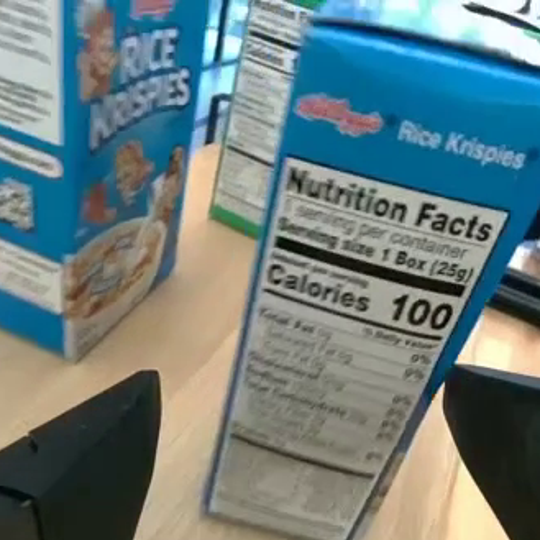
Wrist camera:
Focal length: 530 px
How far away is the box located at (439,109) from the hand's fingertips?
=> 0.060 metres
